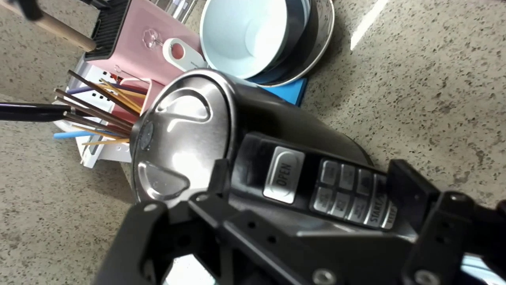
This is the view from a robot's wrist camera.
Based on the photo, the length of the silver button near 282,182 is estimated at 1 inch.
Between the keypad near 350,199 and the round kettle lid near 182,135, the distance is 5 inches.
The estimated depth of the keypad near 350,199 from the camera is 6 inches.
